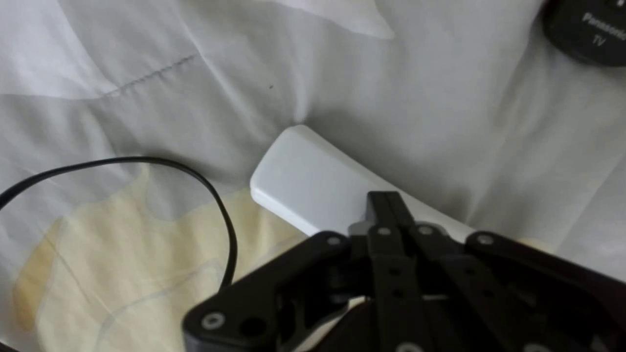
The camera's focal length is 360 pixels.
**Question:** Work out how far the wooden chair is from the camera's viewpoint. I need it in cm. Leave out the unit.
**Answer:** Wooden chair not found.

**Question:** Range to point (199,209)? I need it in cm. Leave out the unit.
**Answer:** 19.5

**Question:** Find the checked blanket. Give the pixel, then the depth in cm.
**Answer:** Not in this picture.

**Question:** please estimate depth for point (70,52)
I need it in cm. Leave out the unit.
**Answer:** 17.3

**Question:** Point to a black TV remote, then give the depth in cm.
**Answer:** (586,34), 17.5 cm

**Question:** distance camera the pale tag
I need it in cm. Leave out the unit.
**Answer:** Pale tag not visible.

